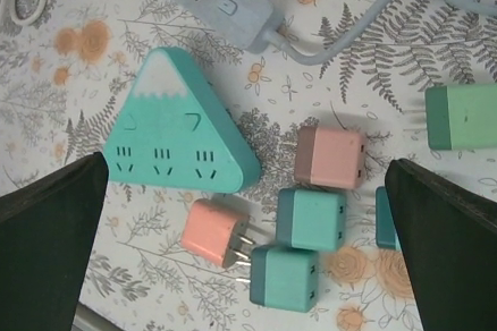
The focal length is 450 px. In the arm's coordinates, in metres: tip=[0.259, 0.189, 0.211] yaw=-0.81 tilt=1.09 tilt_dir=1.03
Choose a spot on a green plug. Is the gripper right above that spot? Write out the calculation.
Green plug: pixel (466, 113)
Where the gripper would land: (377, 174)
Offset right in the picture ≈ 0.062 m
Offset up in the picture ≈ 0.036 m
Picture right, in the arm's axes = (cos(yaw), sin(yaw)) = (cos(-0.81), sin(-0.81)) = (0.689, -0.724)
Picture up, in the arm's axes = (-sin(yaw), cos(yaw)) = (0.724, 0.689)
Move = offset right * picture right + offset up * picture up = 0.062 * (0.689, -0.724) + 0.036 * (0.724, 0.689) = (0.069, -0.020) m
Target = tip + move = (0.259, 0.189) + (0.069, -0.020) = (0.328, 0.169) m
Length of the move = sqrt(0.069^2 + (-0.020)^2) = 0.072 m
Lined up (within 0.02 m)? 0.072 >= 0.02, so no
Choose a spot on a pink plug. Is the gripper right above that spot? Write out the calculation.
Pink plug: pixel (211, 230)
Where the gripper would land: (377, 174)
Offset right in the picture ≈ -0.124 m
Offset up in the picture ≈ -0.043 m
Picture right, in the arm's axes = (cos(yaw), sin(yaw)) = (cos(-0.81), sin(-0.81)) = (0.689, -0.724)
Picture up, in the arm's axes = (-sin(yaw), cos(yaw)) = (0.724, 0.689)
Move = offset right * picture right + offset up * picture up = -0.124 * (0.689, -0.724) + (-0.043) * (0.724, 0.689) = (-0.117, 0.060) m
Target = tip + move = (0.259, 0.189) + (-0.117, 0.060) = (0.142, 0.249) m
Length of the move = sqrt((-0.117)^2 + 0.060^2) = 0.131 m
Lined up (within 0.02 m)? 0.131 >= 0.02, so no
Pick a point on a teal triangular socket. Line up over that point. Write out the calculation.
Teal triangular socket: pixel (174, 138)
Where the gripper would land: (377, 174)
Offset right in the picture ≈ -0.153 m
Offset up in the picture ≈ 0.029 m
Picture right, in the arm's axes = (cos(yaw), sin(yaw)) = (cos(-0.81), sin(-0.81)) = (0.689, -0.724)
Picture up, in the arm's axes = (-sin(yaw), cos(yaw)) = (0.724, 0.689)
Move = offset right * picture right + offset up * picture up = -0.153 * (0.689, -0.724) + 0.029 * (0.724, 0.689) = (-0.084, 0.131) m
Target = tip + move = (0.259, 0.189) + (-0.084, 0.131) = (0.175, 0.320) m
Length of the move = sqrt((-0.084)^2 + 0.131^2) = 0.156 m
Already lined up (within 0.02 m)? 0.156 >= 0.02, so no
